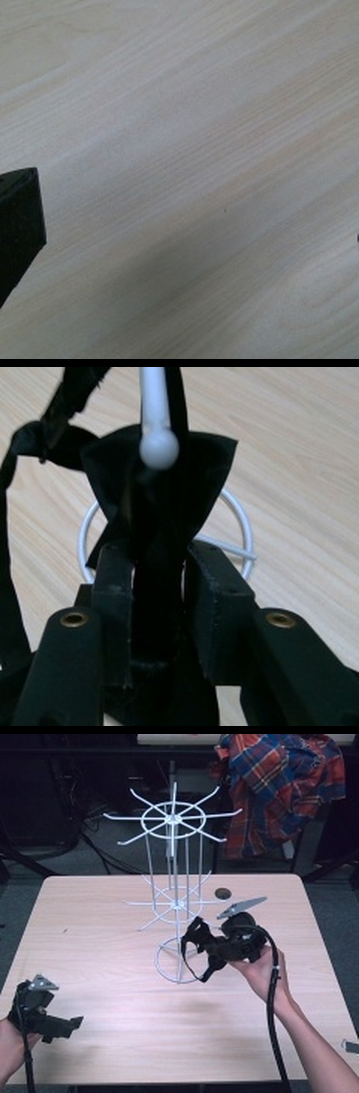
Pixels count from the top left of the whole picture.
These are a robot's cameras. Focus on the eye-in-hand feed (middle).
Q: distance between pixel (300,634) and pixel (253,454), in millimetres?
About 262 millimetres apart.
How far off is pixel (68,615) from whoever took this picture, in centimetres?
About 7.0 centimetres from the camera.
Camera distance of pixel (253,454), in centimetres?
31.1 centimetres.
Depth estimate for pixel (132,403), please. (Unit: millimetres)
I'd say 336 millimetres.
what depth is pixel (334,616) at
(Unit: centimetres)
It's about 25.2 centimetres away.
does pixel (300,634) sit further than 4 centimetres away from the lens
yep
